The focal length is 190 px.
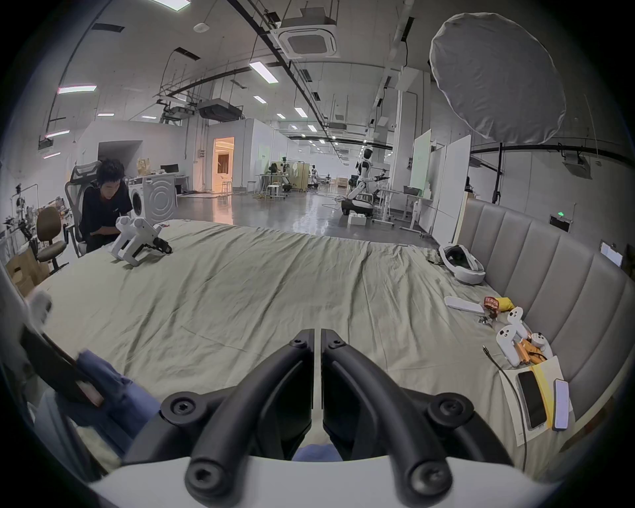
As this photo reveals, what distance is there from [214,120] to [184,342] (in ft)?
27.794

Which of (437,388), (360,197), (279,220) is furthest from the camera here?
(360,197)

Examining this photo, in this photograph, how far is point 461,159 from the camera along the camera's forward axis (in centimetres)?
191.5

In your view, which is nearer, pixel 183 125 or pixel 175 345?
pixel 175 345

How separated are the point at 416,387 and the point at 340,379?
0.314 metres

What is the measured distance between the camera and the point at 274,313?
41.9cm

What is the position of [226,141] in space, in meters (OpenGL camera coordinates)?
(-3.542, 4.418, -5.939)

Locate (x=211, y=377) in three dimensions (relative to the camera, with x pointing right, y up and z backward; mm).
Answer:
(-178, -206, -240)

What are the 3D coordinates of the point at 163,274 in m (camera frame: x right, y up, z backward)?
(-0.501, -0.065, -0.476)

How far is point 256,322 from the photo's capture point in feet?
1.253

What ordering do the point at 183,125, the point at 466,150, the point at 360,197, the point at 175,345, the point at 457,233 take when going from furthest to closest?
1. the point at 183,125
2. the point at 360,197
3. the point at 466,150
4. the point at 457,233
5. the point at 175,345

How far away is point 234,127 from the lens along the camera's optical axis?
18.534 feet

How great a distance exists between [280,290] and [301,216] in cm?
338.9

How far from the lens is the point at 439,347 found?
0.341 metres

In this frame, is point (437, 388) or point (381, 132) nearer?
point (437, 388)

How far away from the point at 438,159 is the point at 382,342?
388.4 centimetres

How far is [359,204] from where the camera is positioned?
3.822 metres

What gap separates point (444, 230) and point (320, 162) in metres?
5.266

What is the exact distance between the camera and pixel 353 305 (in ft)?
1.561

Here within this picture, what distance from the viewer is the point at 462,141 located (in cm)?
183.4

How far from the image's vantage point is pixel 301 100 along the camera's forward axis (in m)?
5.333

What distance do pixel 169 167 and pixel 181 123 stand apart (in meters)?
1.928

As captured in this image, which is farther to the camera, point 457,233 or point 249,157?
point 249,157
